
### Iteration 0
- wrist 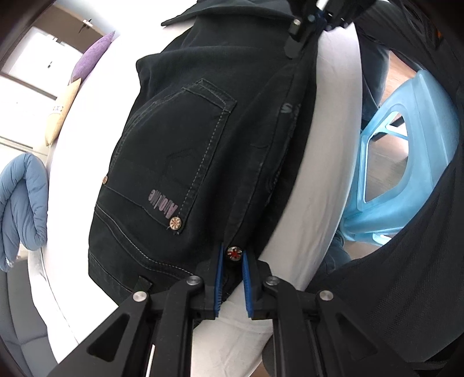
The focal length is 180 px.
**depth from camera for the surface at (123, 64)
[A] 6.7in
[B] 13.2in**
B

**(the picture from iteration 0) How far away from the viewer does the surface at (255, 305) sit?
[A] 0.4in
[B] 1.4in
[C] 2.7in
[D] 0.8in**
C


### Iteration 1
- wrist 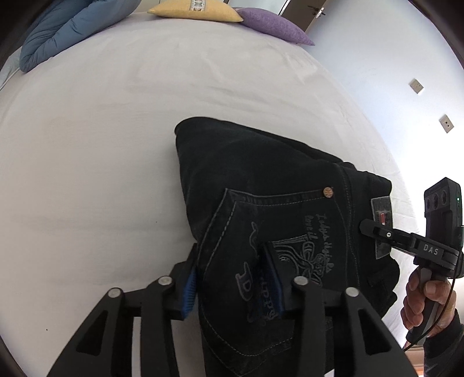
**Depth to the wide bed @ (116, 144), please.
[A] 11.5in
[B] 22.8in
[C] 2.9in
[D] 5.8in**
D

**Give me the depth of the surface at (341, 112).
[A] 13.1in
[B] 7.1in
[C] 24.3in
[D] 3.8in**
A

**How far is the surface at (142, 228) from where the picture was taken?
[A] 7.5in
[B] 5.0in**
B

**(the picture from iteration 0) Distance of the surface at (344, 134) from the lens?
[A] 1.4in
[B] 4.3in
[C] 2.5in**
B

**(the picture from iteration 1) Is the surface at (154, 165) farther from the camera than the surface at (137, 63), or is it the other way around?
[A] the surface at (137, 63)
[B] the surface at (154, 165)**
A

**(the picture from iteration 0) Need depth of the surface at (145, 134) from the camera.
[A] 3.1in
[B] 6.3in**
B

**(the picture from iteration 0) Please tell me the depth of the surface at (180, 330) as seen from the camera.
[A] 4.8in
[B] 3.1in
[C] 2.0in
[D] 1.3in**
C

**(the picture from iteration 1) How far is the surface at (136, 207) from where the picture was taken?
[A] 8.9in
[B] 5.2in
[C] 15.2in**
B

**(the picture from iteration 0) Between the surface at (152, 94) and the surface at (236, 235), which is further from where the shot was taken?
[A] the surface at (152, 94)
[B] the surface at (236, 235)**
A

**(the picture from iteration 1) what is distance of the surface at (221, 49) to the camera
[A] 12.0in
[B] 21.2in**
A

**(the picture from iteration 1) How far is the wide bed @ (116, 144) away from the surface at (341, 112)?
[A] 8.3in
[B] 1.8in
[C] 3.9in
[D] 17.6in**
D

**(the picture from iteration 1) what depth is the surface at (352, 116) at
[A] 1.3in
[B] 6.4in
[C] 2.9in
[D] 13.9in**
D

